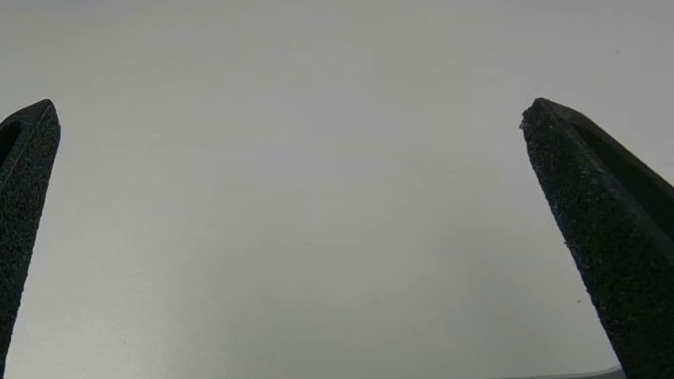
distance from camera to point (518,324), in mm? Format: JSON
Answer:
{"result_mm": 243}
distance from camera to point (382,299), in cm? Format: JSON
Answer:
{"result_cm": 24.7}
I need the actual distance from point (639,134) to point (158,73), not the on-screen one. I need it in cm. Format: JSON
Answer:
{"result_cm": 26.4}
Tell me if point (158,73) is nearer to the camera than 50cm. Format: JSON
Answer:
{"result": true}
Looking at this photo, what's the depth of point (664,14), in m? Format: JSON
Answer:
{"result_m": 0.406}
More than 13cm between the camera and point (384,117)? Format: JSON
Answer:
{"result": true}
